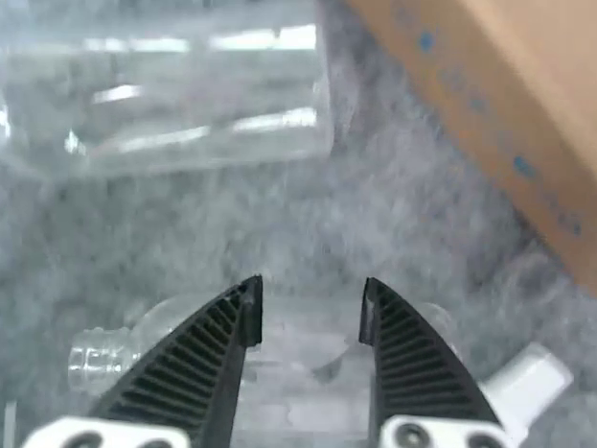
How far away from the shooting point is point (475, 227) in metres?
0.160

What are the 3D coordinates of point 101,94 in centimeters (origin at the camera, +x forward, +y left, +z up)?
(15.2, 6.8, 4.5)

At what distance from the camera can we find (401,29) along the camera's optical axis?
13.2 cm

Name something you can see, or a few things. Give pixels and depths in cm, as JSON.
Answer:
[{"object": "bare bottle", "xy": [92, 355], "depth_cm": 15.6}]

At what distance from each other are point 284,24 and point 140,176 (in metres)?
0.074

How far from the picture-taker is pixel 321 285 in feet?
0.518

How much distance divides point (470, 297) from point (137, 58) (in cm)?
14.8

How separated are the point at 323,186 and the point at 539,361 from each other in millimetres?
101

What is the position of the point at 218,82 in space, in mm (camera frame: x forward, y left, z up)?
(154, 28, 50)

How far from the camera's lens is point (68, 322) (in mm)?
155

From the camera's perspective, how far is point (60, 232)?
15.4 cm

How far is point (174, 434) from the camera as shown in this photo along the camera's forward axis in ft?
0.242

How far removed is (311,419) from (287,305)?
0.141ft

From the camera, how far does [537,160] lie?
0.390 ft

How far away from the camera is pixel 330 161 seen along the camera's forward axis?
156 millimetres
